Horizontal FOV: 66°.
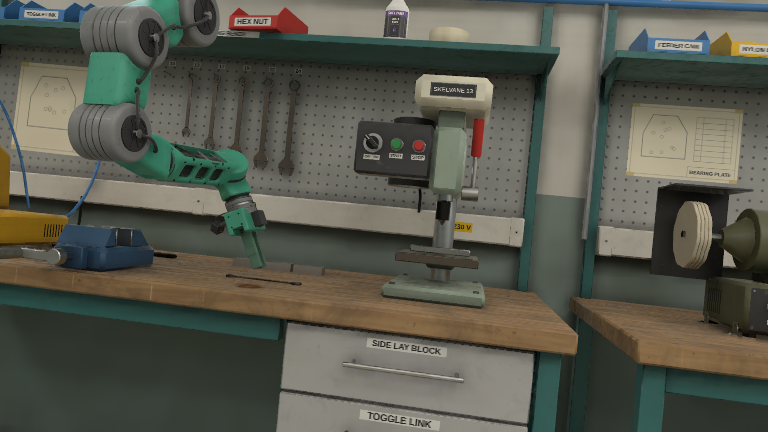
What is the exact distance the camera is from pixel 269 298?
1.110m

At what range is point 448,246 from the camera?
1460 millimetres

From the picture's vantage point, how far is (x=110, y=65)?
0.966 m

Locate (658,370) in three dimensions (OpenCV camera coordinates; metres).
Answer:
(0.483, 0.272, 1.033)

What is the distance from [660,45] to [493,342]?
3.102ft

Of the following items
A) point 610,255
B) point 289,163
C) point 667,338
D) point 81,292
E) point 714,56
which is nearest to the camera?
point 667,338

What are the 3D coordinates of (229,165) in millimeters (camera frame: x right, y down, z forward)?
(-340, -111, 1292)

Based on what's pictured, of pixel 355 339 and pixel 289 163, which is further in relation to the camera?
pixel 289 163

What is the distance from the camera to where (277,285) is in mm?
1285

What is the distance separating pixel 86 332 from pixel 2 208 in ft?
1.616

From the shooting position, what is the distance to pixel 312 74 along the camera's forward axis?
1.839 m

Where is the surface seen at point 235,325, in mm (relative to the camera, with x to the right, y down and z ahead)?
(-292, 215, 1155)

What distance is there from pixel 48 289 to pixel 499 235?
1140 millimetres

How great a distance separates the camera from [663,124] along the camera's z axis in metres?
1.681

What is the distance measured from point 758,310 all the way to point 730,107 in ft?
2.360

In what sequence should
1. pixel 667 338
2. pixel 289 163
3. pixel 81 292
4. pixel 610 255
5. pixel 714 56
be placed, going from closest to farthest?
pixel 667 338, pixel 81 292, pixel 714 56, pixel 610 255, pixel 289 163

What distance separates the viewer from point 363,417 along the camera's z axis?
3.605 feet

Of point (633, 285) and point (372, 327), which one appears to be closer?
point (372, 327)

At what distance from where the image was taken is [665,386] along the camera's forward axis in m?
1.036

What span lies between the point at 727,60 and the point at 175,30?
130.0 centimetres

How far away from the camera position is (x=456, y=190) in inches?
51.28

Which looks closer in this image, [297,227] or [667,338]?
[667,338]

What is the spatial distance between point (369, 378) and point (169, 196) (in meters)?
1.059
